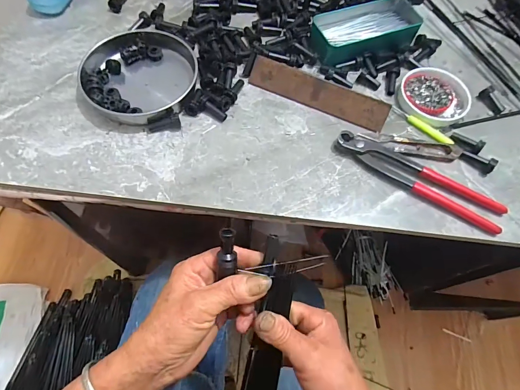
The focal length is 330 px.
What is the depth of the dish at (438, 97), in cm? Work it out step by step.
Edge pixels: (402, 78), (468, 112)
Real size across the view ≈ 9.6 cm
Size in the image = √((468 − 402)² + (112 − 78)²) = 74 px
Depth = focal length × real size / size in the image = 330 × 9.6 / 74 = 42.8 cm
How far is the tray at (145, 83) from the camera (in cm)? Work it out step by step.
Edge pixels: (77, 77), (197, 77)
Real size across the view ≈ 15.2 cm
Size in the image = 197 − 77 = 120 px
Depth = focal length × real size / size in the image = 330 × 15.2 / 120 = 41.8 cm
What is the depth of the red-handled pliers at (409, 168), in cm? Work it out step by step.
Edge pixels: (336, 144), (498, 226)
Real size across the view ≈ 20.6 cm
Size in the image = √((498 − 336)² + (226 − 144)²) = 182 px
Depth = focal length × real size / size in the image = 330 × 20.6 / 182 = 37.4 cm
